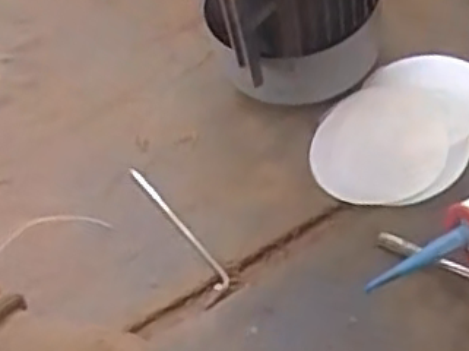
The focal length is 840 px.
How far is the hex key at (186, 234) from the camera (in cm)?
76.4
